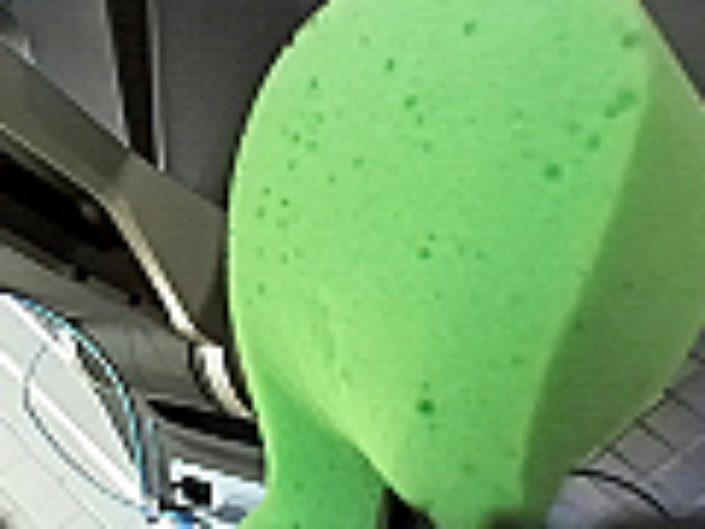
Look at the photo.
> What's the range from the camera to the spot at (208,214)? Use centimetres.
about 29.7 centimetres
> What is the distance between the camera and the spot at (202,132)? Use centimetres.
about 42.0 centimetres
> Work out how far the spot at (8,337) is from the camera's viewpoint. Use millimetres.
about 1195 millimetres
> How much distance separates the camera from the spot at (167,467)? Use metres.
about 0.485 metres
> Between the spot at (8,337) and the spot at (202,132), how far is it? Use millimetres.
about 1078 millimetres
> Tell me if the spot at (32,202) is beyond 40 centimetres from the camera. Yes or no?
no
